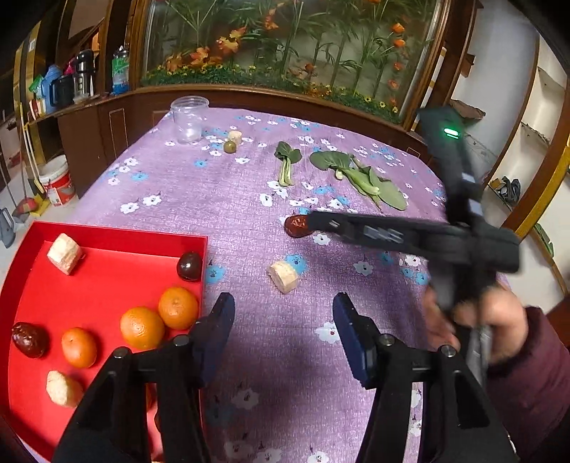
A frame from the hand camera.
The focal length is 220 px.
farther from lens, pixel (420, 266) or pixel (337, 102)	pixel (337, 102)
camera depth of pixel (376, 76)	40.4 in
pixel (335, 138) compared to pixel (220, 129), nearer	pixel (220, 129)
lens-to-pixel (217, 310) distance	4.1 in
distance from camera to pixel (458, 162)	3.7 in
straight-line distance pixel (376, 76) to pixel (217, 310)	61.5 in
